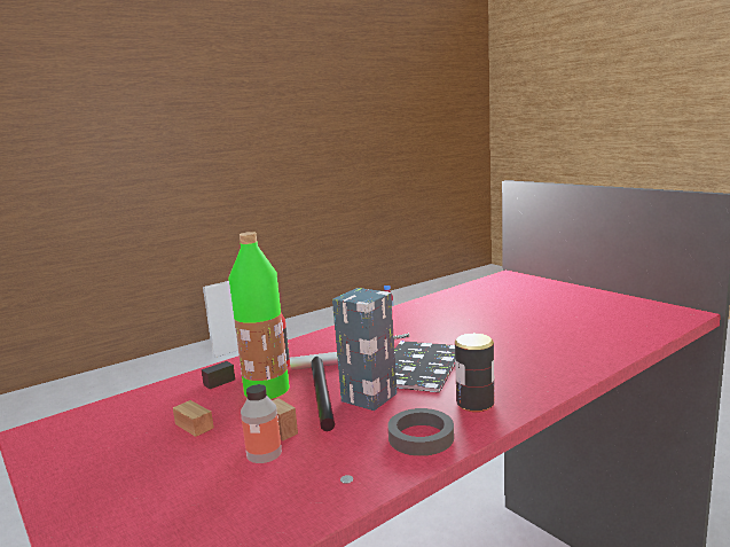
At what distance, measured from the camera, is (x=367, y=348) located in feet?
3.328

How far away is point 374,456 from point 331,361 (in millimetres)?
353

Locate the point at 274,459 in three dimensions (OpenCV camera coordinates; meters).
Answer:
(-0.140, 0.288, 0.916)

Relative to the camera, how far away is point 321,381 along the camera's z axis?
1.117 meters

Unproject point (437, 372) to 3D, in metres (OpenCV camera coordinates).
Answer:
(0.142, 0.194, 1.158)

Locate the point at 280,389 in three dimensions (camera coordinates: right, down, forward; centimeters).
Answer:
(-16.1, 22.0, 112.3)

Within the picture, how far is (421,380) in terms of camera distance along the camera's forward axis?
3.704 feet

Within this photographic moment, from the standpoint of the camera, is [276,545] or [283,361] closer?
[276,545]

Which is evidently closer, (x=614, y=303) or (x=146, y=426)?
(x=146, y=426)

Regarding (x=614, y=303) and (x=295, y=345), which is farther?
(x=614, y=303)

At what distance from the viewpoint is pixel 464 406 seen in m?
1.017

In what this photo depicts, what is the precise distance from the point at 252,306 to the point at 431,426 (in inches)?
14.86

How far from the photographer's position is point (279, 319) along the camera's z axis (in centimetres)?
110.4

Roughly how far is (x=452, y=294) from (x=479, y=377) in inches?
26.83

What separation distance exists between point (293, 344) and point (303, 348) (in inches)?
1.36

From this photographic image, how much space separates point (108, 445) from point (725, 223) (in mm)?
1344

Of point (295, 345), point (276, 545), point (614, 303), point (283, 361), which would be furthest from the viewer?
point (614, 303)

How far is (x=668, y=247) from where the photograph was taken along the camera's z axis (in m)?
1.437

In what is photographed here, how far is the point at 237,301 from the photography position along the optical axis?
42.15 inches

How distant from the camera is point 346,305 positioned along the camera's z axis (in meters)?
1.018

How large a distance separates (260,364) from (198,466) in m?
0.232

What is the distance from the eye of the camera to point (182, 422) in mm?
1021

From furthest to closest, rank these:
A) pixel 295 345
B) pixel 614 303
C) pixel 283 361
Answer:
pixel 614 303
pixel 295 345
pixel 283 361
